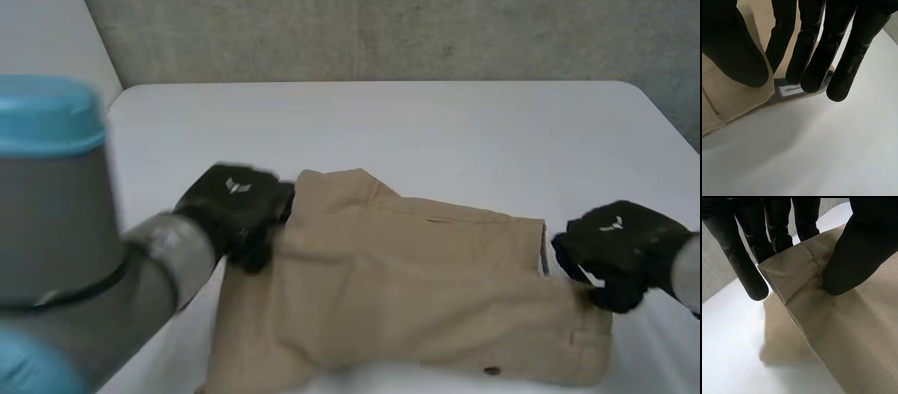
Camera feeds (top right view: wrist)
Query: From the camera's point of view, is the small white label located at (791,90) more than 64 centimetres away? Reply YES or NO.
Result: NO
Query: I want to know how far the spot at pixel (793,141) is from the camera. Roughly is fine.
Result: 23 centimetres
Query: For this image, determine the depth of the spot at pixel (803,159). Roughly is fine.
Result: 22 centimetres
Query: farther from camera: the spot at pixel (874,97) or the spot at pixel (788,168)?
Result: The spot at pixel (874,97)
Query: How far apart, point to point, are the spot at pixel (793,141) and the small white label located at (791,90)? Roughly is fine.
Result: 8 centimetres
